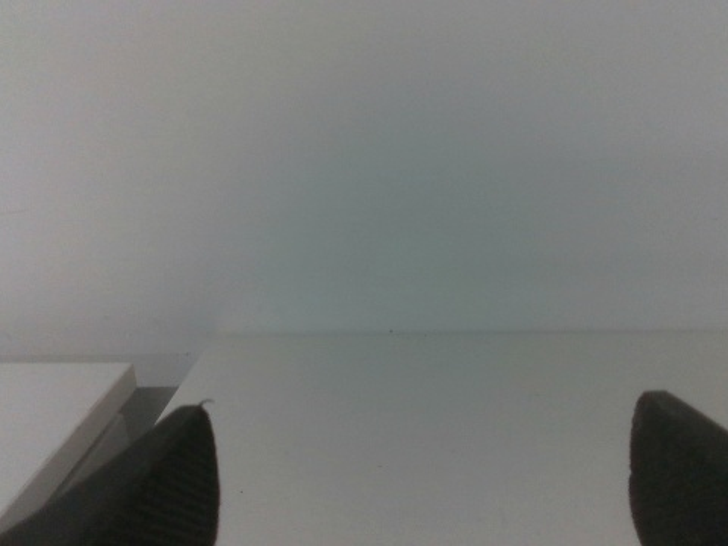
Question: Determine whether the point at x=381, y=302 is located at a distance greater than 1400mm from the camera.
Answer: no

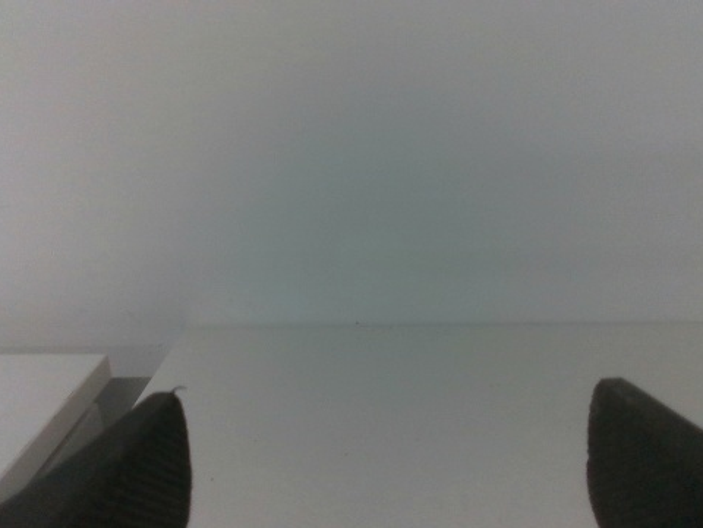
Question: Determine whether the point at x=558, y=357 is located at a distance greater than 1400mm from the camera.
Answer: no

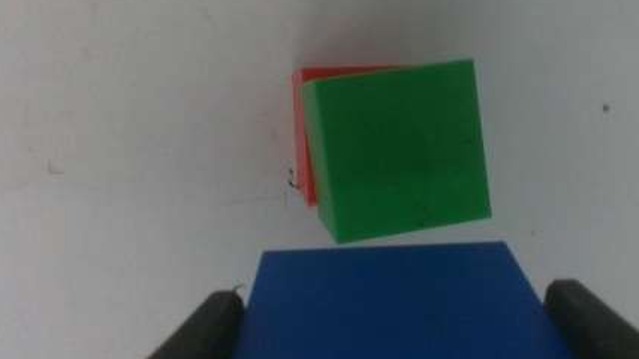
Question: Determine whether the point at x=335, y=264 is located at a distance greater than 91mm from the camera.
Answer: yes

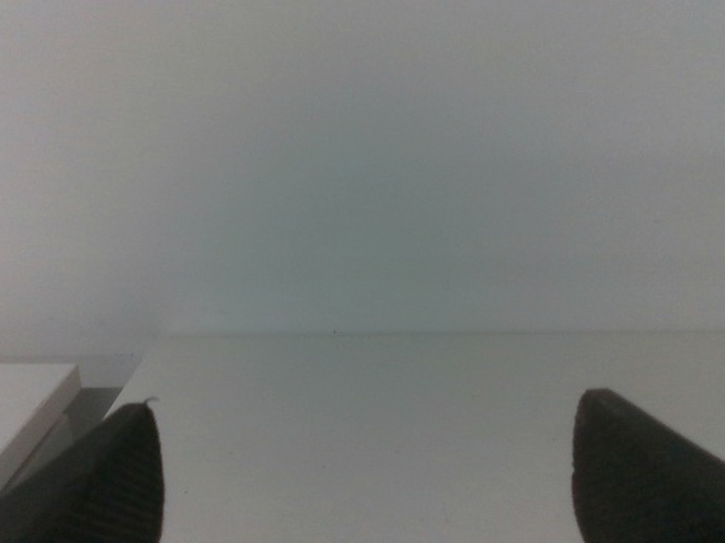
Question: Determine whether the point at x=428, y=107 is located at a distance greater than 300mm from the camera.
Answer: yes

